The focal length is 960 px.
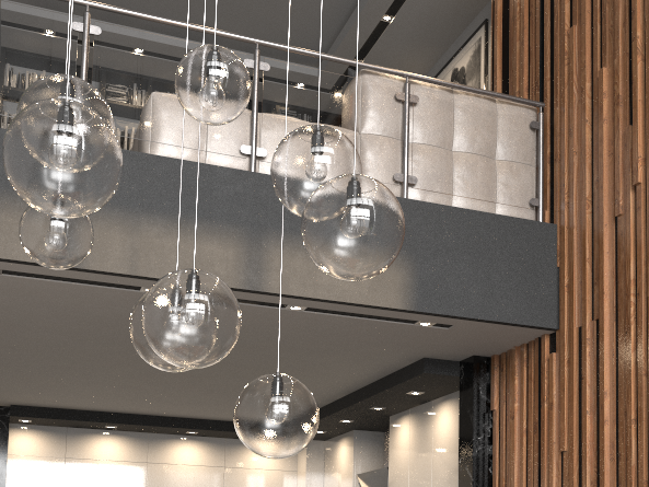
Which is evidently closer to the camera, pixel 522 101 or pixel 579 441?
pixel 579 441

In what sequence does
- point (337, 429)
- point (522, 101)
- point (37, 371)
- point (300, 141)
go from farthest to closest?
1. point (337, 429)
2. point (37, 371)
3. point (522, 101)
4. point (300, 141)

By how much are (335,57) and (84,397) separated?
3901mm

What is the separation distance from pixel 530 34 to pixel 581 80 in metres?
0.83

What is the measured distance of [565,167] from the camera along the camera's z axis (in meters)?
5.48

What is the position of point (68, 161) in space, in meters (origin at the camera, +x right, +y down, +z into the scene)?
(-0.50, -0.15, 2.00)

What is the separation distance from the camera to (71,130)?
2.02 m

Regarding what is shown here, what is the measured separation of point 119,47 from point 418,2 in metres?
3.68

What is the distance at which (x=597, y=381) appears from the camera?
4.85 meters

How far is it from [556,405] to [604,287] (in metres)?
0.73

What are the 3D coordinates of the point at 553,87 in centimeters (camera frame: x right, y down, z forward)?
(133, -89, 584)

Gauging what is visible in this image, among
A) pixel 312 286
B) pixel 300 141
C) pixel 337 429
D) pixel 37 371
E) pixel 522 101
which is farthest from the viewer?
pixel 337 429

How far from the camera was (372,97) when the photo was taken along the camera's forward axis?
542 centimetres

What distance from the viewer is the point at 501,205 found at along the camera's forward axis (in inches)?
218

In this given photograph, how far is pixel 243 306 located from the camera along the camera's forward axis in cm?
508

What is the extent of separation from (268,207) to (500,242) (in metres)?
1.30

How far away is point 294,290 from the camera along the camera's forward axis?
15.9ft

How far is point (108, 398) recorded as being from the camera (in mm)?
7917

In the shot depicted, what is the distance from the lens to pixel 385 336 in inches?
220

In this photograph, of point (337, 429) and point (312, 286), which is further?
point (337, 429)

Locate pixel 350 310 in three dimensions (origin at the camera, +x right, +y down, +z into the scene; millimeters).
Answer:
(136, 343, 5069)

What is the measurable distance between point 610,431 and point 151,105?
2.77m
